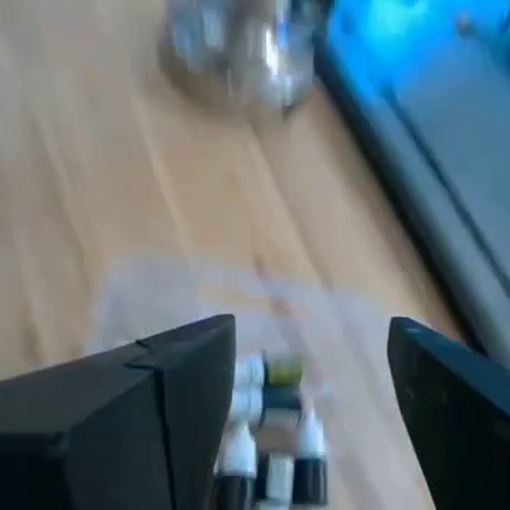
Are the gripper fingertips closer than 10 inches to the white cap @ (x=240, y=452)? Write 1 for yes and 0 for no.
1
